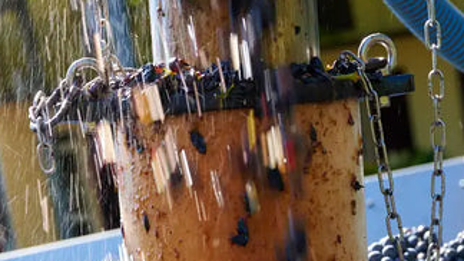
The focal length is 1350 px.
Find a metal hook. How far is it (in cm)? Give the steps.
Pixel: (384, 45)
Opposite edges: (363, 39), (395, 63)
Size in the image = √((395 − 363)² + (63 − 39)²) = 40 px
Real size ≈ 4.6 cm
Distance from the camera = focal length × real size / size in the image = 1350 × 4.6 / 40 = 155.2 cm
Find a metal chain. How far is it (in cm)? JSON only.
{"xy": [384, 159], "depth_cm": 154.6}
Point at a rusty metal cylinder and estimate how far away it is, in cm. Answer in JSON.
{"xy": [242, 260], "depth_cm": 145.4}
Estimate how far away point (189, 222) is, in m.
1.46
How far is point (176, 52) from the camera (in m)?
1.49
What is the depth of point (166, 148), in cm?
144.8
